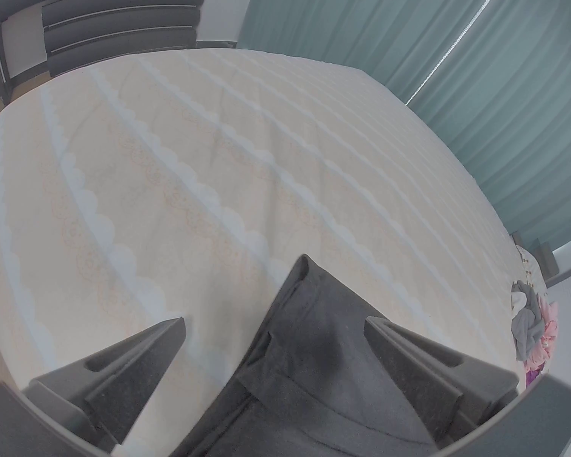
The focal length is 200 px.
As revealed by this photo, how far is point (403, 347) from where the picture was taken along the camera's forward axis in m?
0.062

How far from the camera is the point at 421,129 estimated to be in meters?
0.687

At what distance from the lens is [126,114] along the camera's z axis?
0.153 metres

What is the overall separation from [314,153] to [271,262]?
0.156 m

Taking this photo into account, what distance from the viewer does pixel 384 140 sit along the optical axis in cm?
37.0

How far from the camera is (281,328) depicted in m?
0.124

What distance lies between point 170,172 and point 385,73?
1.557 m

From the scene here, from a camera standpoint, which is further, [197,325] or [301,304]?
[301,304]

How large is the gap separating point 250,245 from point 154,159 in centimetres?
11.5

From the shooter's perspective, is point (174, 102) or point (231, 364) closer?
point (231, 364)

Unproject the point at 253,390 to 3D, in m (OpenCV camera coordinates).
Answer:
(-0.018, 0.097, 0.095)

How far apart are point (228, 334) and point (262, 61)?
52.2cm

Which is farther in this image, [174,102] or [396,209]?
[396,209]

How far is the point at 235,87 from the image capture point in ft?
0.841

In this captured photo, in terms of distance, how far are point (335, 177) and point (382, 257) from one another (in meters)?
0.105

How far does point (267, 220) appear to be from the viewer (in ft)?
0.527

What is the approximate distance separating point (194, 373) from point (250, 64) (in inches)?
19.36

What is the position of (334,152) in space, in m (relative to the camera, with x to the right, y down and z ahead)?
(0.068, -0.105, 0.257)

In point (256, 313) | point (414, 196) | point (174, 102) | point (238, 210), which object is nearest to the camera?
point (256, 313)

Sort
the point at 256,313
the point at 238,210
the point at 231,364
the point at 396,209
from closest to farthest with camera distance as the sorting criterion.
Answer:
the point at 231,364 < the point at 256,313 < the point at 238,210 < the point at 396,209

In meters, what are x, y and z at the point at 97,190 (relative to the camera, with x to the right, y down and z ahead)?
(-0.144, -0.029, 0.111)

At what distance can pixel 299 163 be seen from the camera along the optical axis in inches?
8.45

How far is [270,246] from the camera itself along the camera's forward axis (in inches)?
5.93
